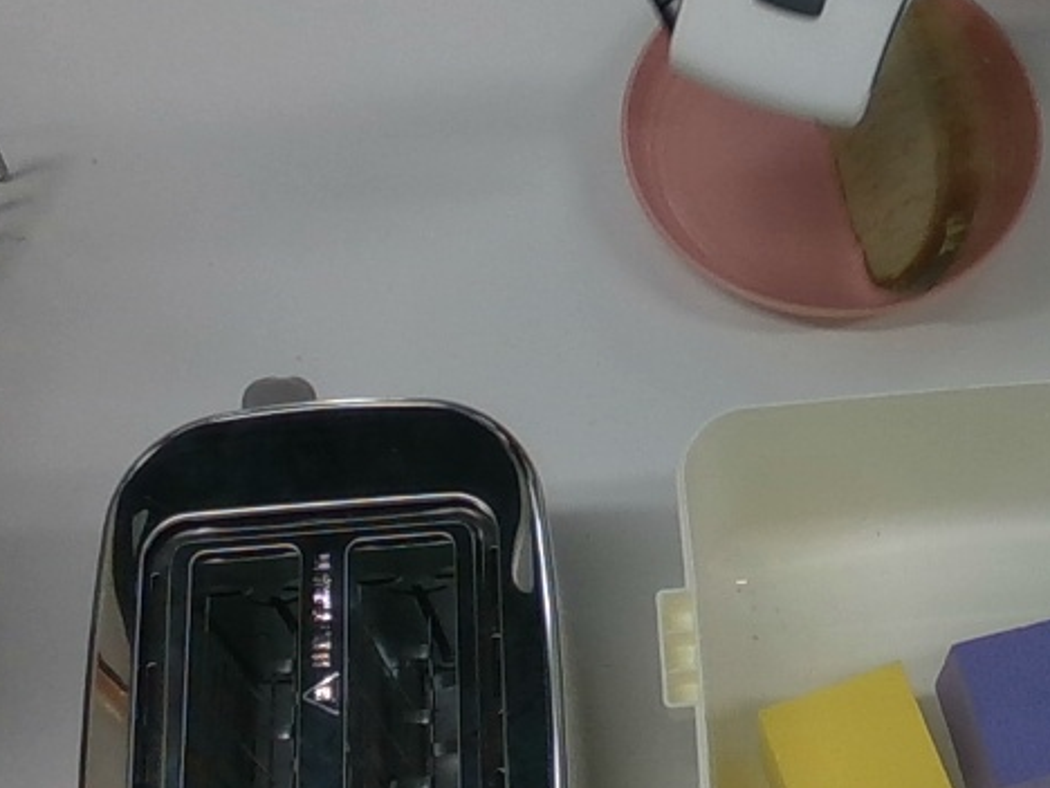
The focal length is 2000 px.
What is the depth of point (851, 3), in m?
0.60
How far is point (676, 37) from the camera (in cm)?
61.2
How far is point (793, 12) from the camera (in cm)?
60.6
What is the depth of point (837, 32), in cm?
60.6
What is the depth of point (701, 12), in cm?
60.8
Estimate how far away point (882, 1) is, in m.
0.60
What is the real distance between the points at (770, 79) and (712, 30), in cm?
2.3
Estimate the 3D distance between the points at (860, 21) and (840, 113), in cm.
2.9
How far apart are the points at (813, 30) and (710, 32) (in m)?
0.03
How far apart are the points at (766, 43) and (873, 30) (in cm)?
3.3
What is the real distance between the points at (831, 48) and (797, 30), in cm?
1.2
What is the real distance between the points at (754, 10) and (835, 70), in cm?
3.1
